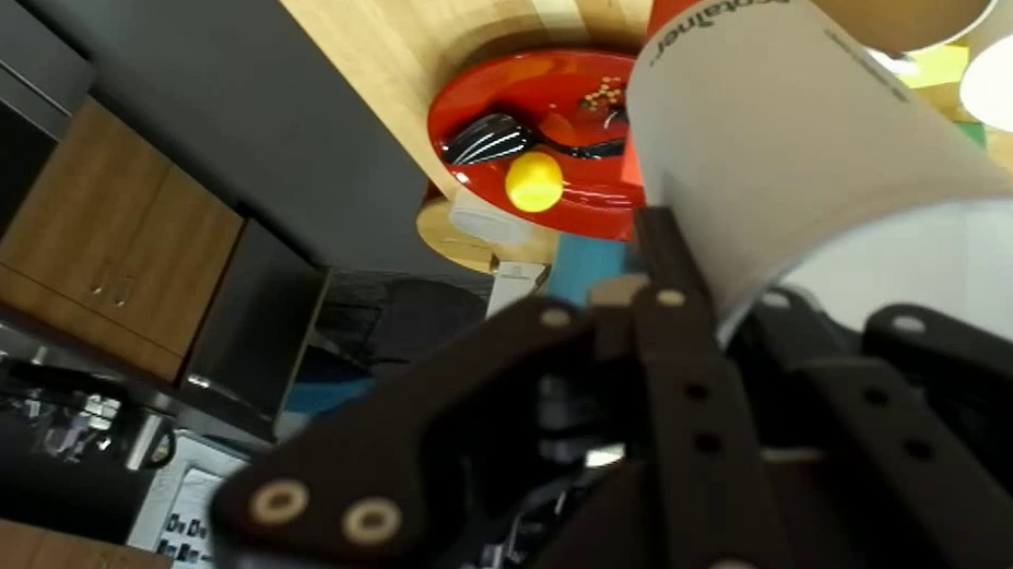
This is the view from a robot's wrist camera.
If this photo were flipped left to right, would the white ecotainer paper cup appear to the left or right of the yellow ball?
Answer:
left
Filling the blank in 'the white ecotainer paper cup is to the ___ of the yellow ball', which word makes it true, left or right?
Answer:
right
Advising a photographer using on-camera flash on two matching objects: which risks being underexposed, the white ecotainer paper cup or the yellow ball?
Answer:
the yellow ball
